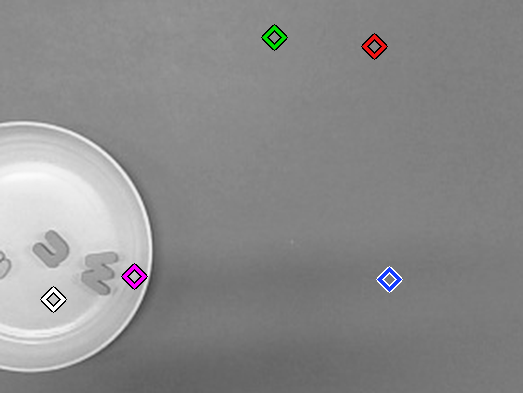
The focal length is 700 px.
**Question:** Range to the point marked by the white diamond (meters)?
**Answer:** About 0.551 metres.

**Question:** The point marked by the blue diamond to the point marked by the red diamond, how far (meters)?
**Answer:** About 0.186 metres.

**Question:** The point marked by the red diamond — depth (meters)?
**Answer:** About 0.574 metres.

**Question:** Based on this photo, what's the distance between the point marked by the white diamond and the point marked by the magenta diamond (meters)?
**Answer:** About 0.072 metres.

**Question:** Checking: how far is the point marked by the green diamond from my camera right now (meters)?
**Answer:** About 0.564 metres.

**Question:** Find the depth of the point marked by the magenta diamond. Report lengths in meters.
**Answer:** About 0.546 metres.

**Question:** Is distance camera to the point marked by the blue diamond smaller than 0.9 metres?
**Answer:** Yes.

